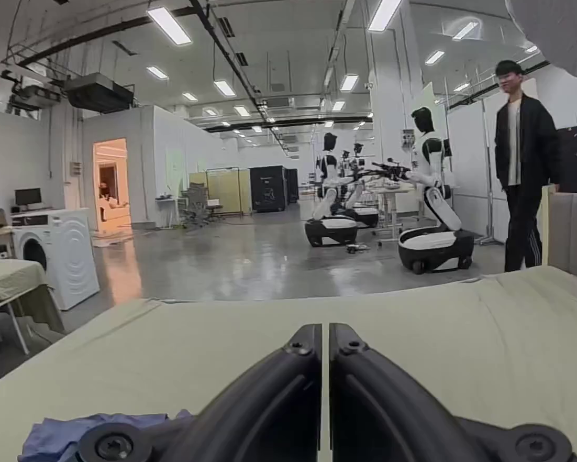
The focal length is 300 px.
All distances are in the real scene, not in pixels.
Distance of the point at <568, 159> relative to the point at <174, 217>? Answer: Approx. 8.02m.
Are the camera and the point at <568, 159> separated by more than 5.6m? (yes/no) Answer: No.
How much distance separates the camera from the point at <329, 191>? Answer: Approx. 3.97m.
which is deeper the point at <232, 257> or the point at <485, 388> Answer: The point at <232, 257>.
Given the point at <524, 87> and the point at <386, 235>, return the one farther from the camera. Answer: The point at <386, 235>.
